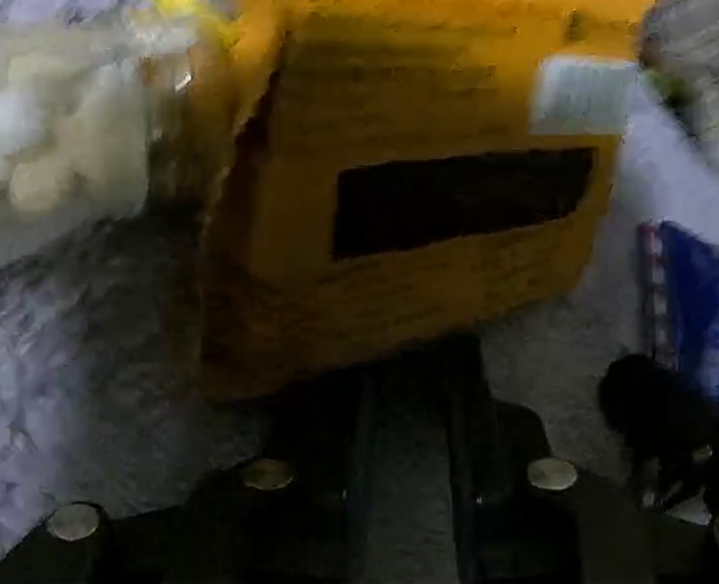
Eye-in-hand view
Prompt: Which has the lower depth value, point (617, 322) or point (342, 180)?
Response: Point (342, 180) is closer to the camera.

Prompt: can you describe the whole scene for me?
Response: an orange-yellow package with a dark rectangle and a small pale label sits in front of a black gripper. there's something pale and lumpy on the left, and a blue item and a dark object on the right. the surface underneath looks grey to pale lavender.

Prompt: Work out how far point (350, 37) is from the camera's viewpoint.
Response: Somewhere near 72 mm.

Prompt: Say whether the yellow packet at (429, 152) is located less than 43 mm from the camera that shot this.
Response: No.

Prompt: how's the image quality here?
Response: dim and quite blurry

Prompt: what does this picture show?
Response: a dark gripper is up against an orange-yellow package with a black rectangle on it, with other items around it on a greyish surface.

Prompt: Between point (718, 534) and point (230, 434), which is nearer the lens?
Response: Looks like point (718, 534).

